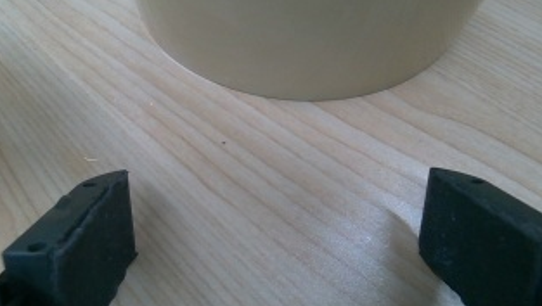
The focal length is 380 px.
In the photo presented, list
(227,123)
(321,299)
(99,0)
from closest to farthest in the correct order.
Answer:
(321,299) → (227,123) → (99,0)

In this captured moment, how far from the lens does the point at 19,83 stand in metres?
0.13

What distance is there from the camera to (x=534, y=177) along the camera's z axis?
11.9 centimetres

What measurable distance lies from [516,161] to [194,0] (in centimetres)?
10.9

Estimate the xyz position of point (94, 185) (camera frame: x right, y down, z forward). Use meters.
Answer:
(-0.036, 0.007, 0.075)

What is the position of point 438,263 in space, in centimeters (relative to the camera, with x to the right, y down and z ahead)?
(4.0, 2.6, 9.1)

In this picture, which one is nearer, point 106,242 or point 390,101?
point 106,242

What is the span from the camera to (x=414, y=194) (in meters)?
0.11

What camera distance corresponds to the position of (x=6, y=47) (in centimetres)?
13.4

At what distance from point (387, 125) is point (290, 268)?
58 millimetres

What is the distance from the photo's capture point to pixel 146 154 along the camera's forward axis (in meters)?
0.12

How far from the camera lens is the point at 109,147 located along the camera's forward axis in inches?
4.53

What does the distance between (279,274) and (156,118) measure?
0.208 feet

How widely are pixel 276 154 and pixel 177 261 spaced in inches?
1.71

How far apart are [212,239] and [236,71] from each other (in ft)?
0.18

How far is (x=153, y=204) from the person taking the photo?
107 mm

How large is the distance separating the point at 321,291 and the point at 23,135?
0.10m

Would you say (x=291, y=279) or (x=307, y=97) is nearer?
(x=291, y=279)

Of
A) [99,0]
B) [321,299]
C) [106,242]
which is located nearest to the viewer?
[106,242]

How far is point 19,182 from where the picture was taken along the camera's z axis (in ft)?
0.35

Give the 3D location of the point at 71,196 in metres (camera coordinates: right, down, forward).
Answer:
(-0.039, 0.008, 0.070)

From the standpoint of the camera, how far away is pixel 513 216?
67mm

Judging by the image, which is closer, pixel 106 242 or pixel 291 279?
pixel 106 242
